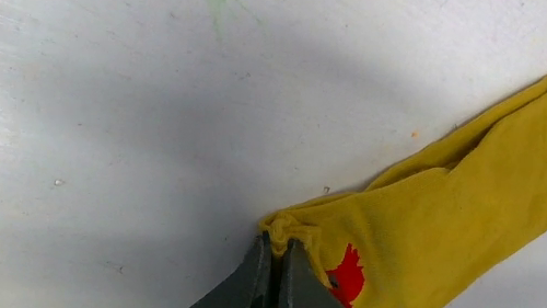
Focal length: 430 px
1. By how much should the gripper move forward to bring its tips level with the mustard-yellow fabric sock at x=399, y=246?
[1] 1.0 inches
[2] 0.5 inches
2
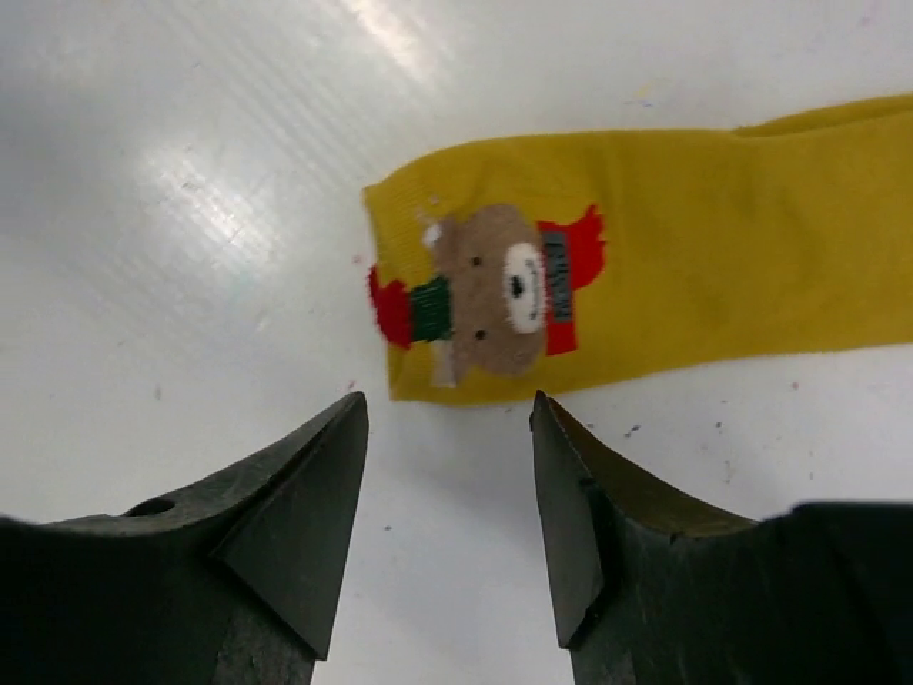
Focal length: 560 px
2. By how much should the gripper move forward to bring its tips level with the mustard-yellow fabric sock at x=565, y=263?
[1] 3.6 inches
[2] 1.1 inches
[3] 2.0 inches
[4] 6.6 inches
3
